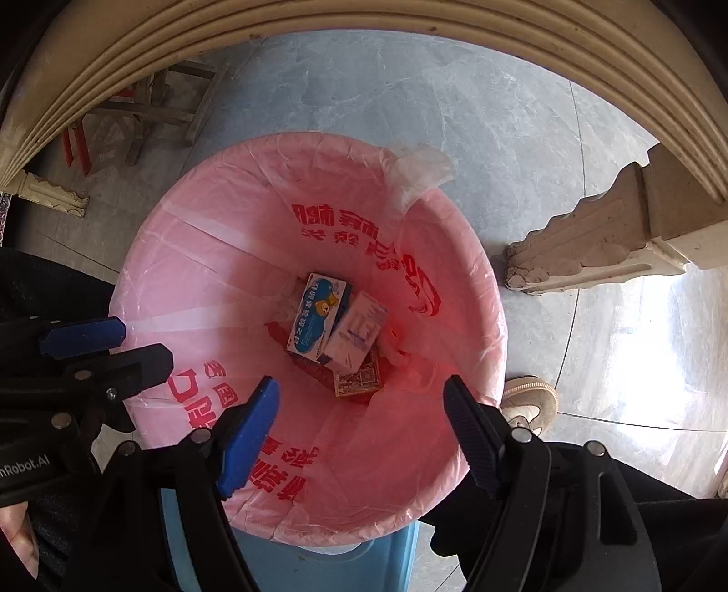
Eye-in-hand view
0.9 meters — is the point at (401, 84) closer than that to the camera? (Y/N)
Y
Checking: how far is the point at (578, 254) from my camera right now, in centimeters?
It's roughly 18.8 centimeters from the lens.
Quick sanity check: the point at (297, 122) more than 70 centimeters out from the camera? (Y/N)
N
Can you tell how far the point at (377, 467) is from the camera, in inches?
Roughly 6.9 inches.
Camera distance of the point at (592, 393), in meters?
Estimated at 0.353 meters.
